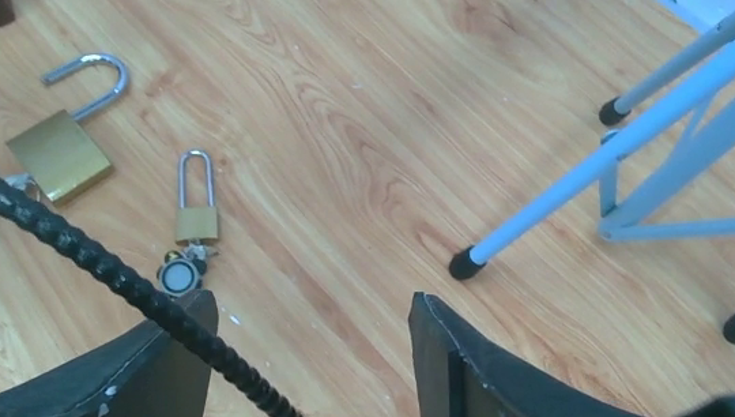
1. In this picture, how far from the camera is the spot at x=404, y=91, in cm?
Looks like 49.7 cm.
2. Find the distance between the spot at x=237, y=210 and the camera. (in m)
It's about 0.430 m away.
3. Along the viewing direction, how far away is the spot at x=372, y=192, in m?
Approximately 0.450 m.
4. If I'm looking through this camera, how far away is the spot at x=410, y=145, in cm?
Approximately 47.4 cm.
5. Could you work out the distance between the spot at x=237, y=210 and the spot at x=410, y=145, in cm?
They're about 14.7 cm apart.
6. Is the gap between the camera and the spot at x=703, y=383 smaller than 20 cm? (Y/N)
N
